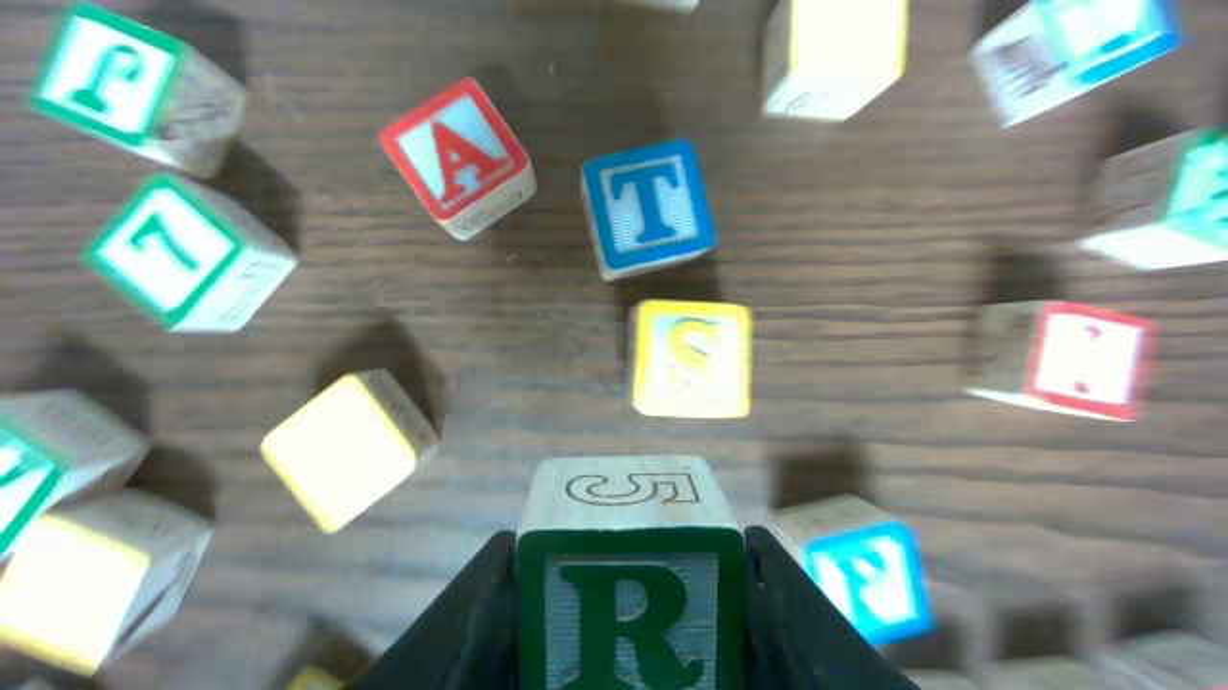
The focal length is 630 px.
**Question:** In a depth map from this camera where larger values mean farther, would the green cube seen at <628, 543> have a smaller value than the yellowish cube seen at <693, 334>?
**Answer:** yes

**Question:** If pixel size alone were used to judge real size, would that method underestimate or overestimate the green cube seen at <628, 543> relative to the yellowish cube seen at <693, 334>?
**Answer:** overestimate

